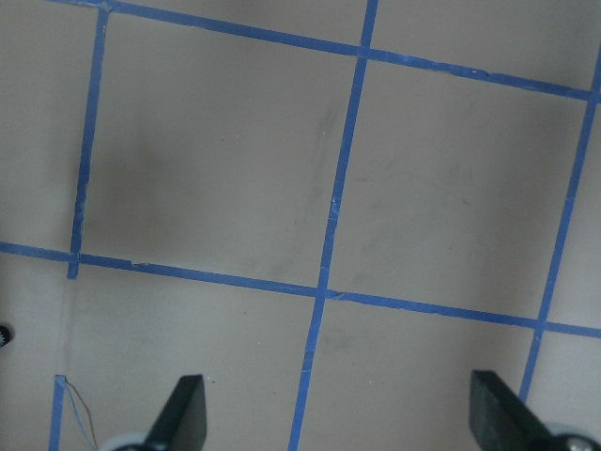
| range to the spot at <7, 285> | 427 millimetres |
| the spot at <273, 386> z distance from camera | 456 millimetres |
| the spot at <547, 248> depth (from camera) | 452 millimetres |
